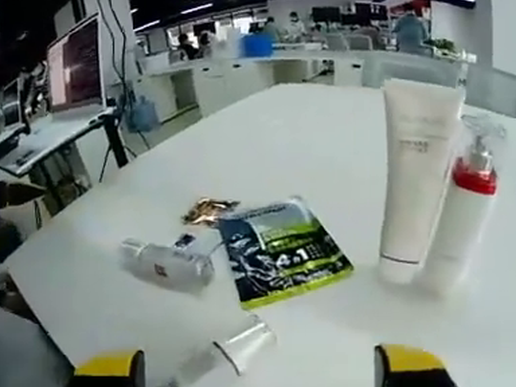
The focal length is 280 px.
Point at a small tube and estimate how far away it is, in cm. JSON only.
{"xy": [212, 364], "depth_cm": 18.7}
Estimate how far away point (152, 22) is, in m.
4.186
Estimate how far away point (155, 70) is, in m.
3.072
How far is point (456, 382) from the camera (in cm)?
16.1
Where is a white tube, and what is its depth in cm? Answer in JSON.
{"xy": [417, 179], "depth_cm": 18.7}
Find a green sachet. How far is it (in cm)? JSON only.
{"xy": [282, 254], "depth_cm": 30.6}
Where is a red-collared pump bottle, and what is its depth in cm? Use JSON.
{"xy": [462, 221], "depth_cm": 17.9}
